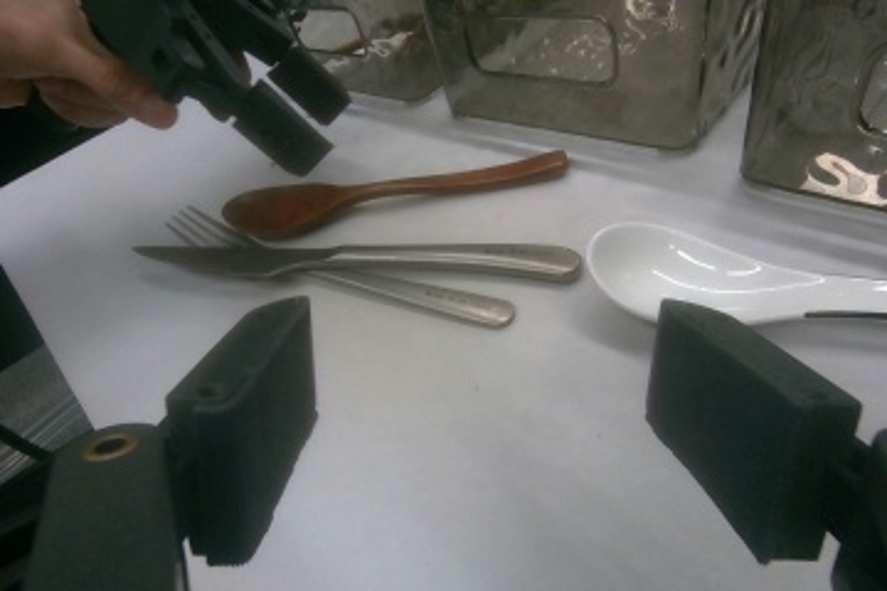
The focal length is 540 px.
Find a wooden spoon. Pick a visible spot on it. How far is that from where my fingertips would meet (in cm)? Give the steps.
Where the fingertips would meet: pixel (475, 327), depth ~ 11.2 cm
Wooden spoon: pixel (380, 190), depth ~ 27.9 cm
Forward = object depth - fingertip depth = 27.9 - 11.2 = 16.7 cm
Right of the fingertips ~ -3.6 cm
Down from the fingertips ~ -6.1 cm
Straight-line distance = sqrt(forward**2 + right**2 + down**2) = sqrt(16.7**2 + (-3.6)**2 + (-6.1)**2) = 18.1 cm
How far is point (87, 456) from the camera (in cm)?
6.2
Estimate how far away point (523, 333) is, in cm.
19.9
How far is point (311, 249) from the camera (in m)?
0.26
